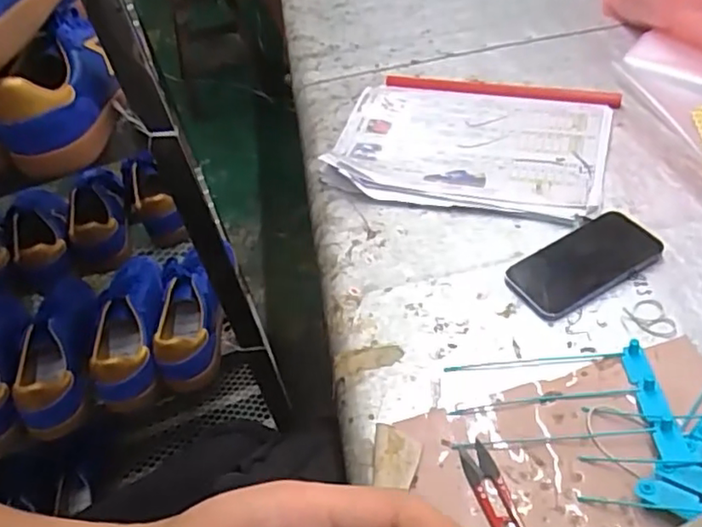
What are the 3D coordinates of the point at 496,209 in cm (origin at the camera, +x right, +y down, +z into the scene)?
(15.7, -5.8, 65.9)

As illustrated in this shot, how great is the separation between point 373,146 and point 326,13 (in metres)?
0.431

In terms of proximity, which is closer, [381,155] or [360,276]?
[360,276]

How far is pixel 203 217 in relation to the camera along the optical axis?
0.677 m

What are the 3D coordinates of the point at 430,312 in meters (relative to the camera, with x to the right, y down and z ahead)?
(0.075, 0.046, 0.581)

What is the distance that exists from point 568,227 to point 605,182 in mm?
85

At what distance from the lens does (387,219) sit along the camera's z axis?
2.220 feet

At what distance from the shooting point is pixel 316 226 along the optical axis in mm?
698

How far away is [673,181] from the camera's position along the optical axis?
0.665 m

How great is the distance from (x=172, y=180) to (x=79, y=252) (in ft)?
1.346

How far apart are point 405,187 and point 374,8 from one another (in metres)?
0.514

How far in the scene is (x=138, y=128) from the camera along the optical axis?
0.588 meters

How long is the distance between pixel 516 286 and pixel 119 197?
0.757 m

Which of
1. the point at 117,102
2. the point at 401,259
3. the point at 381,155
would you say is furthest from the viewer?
the point at 381,155

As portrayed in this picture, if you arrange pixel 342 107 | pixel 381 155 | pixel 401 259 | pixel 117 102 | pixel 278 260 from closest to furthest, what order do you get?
1. pixel 117 102
2. pixel 401 259
3. pixel 381 155
4. pixel 342 107
5. pixel 278 260

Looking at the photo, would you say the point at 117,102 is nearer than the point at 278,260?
Yes

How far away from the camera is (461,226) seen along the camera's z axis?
2.144 ft

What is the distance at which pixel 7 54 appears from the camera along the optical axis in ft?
1.607

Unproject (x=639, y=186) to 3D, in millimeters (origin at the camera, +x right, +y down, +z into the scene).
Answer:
(315, -83, 660)

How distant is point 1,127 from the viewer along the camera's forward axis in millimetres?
514

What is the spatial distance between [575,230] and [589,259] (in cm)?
4.4

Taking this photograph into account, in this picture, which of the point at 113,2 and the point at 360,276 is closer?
the point at 113,2

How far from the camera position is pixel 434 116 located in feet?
2.596
